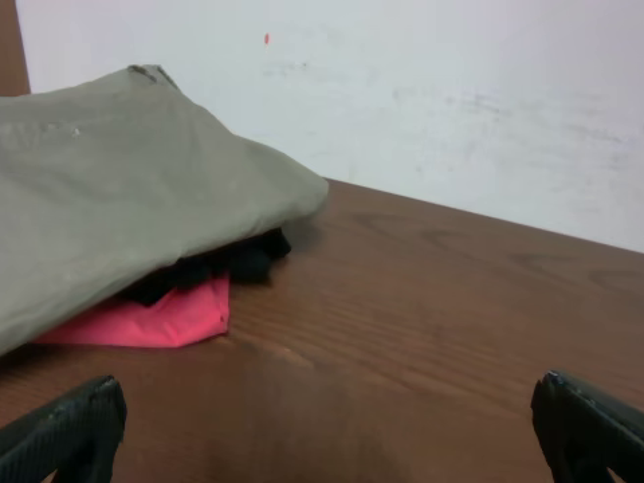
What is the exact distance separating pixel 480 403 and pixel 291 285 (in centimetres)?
18.5

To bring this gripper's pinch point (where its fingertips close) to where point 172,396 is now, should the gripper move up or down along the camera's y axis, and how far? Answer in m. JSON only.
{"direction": "down", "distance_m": 0.066}

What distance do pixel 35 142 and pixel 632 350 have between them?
0.530m

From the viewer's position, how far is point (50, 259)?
24.9 cm

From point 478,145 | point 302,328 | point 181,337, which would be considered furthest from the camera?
point 478,145

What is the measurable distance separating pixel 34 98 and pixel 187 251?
0.683 ft

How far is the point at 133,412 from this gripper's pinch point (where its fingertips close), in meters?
0.218

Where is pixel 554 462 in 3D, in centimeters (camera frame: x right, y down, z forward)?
(4.7, 4.5, 8.7)

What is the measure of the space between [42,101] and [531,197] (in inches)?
21.95

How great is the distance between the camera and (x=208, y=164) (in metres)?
0.343

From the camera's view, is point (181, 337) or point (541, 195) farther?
point (541, 195)

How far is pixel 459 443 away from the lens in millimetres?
285

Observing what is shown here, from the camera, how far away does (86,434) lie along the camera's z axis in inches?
3.21

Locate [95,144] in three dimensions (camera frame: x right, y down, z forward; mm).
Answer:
(-166, -71, 321)

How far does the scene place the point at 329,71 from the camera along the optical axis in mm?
553

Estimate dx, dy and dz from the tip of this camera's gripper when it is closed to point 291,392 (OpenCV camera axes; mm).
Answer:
(-21, 70, 204)

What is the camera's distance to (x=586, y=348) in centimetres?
39.2

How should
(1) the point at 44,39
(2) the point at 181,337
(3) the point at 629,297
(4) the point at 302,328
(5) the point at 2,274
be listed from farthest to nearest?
(1) the point at 44,39 > (3) the point at 629,297 > (4) the point at 302,328 > (2) the point at 181,337 > (5) the point at 2,274

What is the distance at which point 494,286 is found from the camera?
1.490 feet

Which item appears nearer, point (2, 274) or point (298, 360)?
point (2, 274)

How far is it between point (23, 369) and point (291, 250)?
0.802ft

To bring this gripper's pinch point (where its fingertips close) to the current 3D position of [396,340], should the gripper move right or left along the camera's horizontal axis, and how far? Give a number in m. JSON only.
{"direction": "right", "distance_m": 0.061}

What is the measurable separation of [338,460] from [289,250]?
0.711 ft

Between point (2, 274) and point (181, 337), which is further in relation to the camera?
point (181, 337)

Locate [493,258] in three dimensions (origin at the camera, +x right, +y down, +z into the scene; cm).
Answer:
(20.0, 2.0, 50.4)

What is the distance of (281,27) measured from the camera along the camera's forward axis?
53.9cm

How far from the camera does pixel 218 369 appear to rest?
0.999 ft
